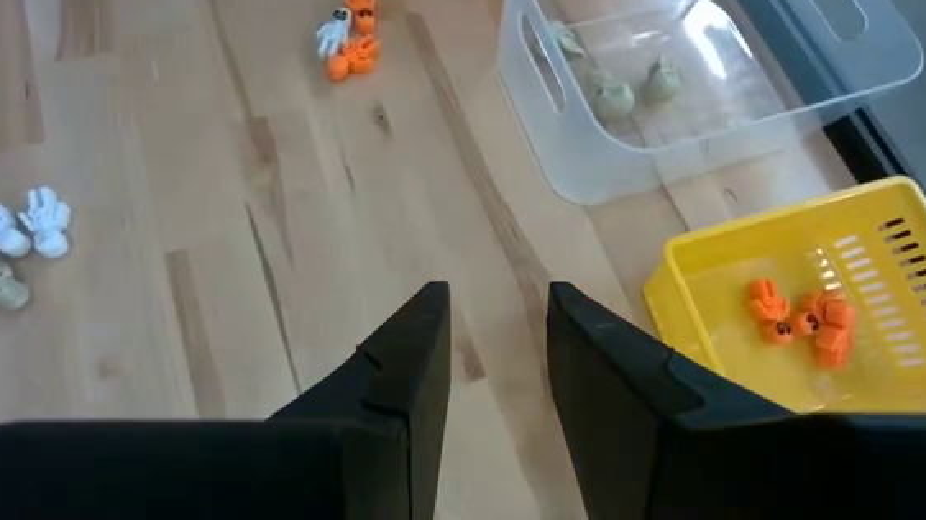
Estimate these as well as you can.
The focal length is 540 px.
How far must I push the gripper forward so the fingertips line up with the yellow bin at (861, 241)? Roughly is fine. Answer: 179 mm
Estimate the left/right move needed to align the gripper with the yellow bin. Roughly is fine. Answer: right 217 mm
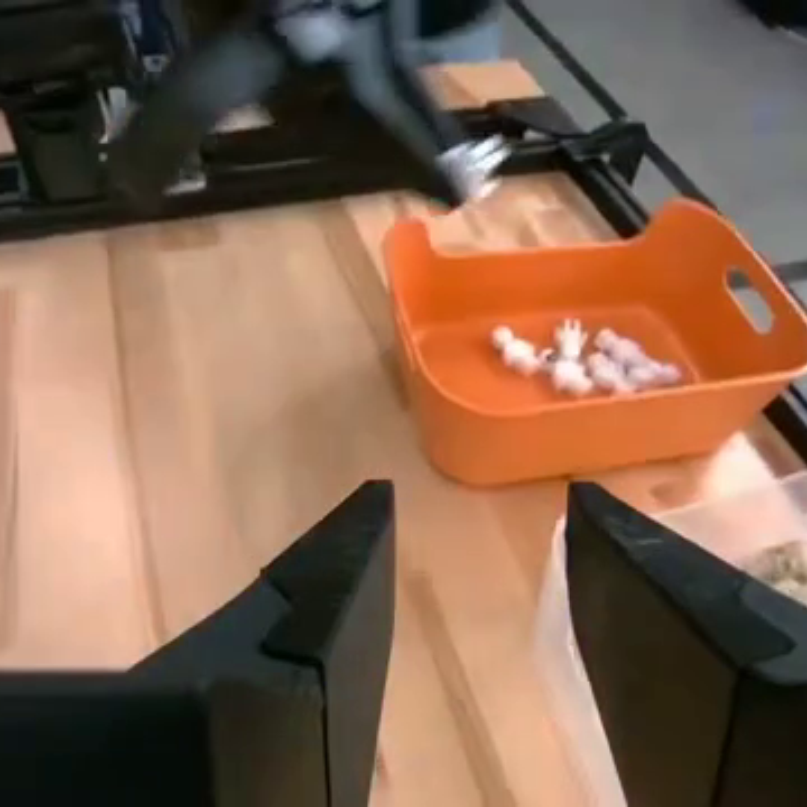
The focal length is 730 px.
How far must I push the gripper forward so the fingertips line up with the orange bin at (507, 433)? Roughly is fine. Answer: 203 mm
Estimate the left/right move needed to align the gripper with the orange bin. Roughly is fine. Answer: right 26 mm
